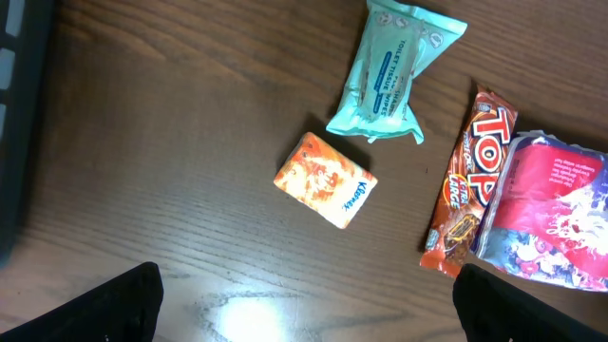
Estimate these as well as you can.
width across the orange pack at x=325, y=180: 5.2cm
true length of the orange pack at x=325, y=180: 7.5cm
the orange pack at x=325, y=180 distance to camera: 25.7cm
